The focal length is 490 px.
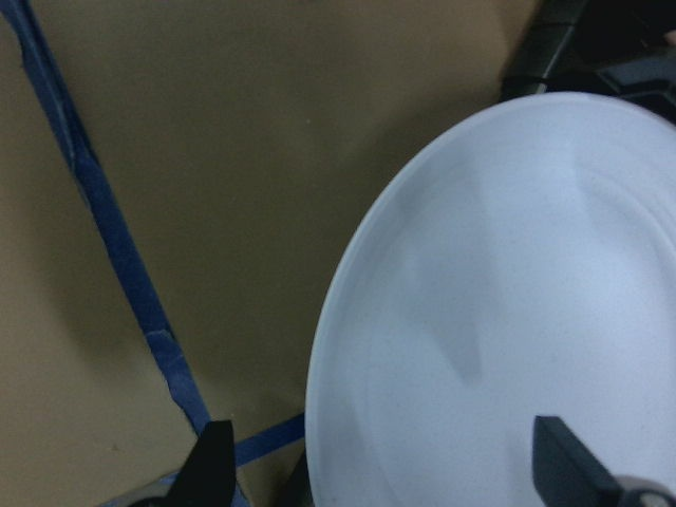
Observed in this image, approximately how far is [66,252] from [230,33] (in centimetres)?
9.7

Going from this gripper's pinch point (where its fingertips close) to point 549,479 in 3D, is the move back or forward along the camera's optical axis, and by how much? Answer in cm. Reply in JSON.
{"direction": "back", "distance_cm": 2.7}

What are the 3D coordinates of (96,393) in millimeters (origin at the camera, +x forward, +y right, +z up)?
(179, -89, -50)

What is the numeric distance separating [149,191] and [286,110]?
0.058m

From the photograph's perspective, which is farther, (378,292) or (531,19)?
(531,19)

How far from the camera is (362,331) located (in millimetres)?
171

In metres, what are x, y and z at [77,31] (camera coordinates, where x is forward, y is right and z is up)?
(0.165, -0.089, 0.076)

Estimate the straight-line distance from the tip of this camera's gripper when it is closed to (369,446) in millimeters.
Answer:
20

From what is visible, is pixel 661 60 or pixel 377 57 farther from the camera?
pixel 377 57

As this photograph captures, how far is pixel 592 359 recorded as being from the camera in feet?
0.666

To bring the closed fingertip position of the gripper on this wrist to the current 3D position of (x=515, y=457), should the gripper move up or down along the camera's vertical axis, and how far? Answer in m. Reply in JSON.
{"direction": "down", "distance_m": 0.025}

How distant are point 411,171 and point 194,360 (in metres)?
0.107

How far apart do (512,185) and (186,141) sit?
120 millimetres

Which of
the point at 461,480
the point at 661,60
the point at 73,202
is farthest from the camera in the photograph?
the point at 461,480

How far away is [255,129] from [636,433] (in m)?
0.201

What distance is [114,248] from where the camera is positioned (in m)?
0.175

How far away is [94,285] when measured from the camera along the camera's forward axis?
0.175 metres

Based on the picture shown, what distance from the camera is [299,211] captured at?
0.621 feet

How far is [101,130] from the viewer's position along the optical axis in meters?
0.170

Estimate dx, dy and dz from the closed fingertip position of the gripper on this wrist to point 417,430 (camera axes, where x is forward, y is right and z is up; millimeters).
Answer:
(25, 17, -9)

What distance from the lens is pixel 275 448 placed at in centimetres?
19.8

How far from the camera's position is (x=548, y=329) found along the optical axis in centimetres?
19.7

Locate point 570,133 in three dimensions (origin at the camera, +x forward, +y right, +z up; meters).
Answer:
(0.171, 0.081, 0.043)

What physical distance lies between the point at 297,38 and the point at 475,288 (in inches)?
4.54

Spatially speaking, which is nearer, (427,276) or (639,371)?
(427,276)

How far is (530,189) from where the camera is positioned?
0.600 feet

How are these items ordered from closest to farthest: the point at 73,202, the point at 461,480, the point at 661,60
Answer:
the point at 661,60 < the point at 73,202 < the point at 461,480
